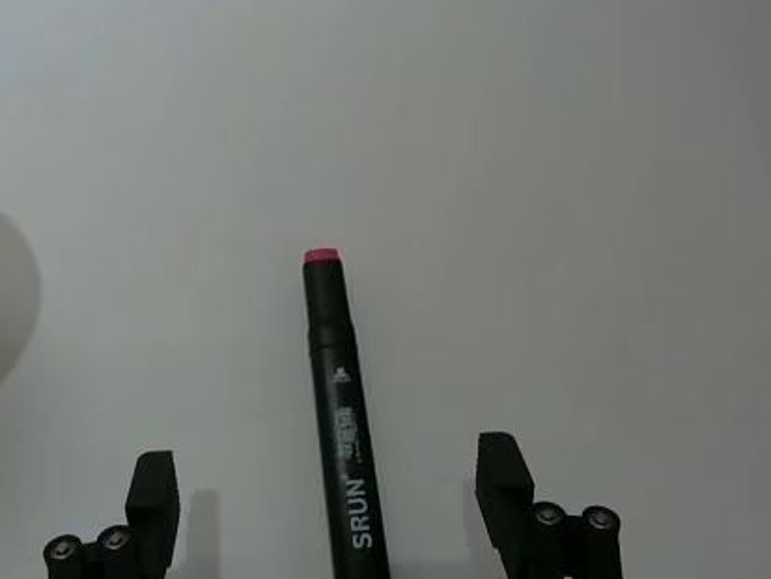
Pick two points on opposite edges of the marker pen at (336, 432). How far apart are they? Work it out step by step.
Real span ≈ 1.5 cm
Edge pixels: (319, 435), (367, 429)
Apparent span = √((367 − 319)² + (435 − 429)²) = 48 px
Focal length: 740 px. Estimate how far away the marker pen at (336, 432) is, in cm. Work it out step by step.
Depth = focal length × real span / apparent span = 740 × 1.5 / 48 = 23.1 cm
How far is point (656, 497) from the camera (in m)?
0.237
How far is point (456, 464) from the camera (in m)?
0.240
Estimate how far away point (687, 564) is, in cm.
22.8
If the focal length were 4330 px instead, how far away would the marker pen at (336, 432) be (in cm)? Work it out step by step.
Depth = focal length × real span / apparent span = 4330 × 1.5 / 48 = 135.3 cm
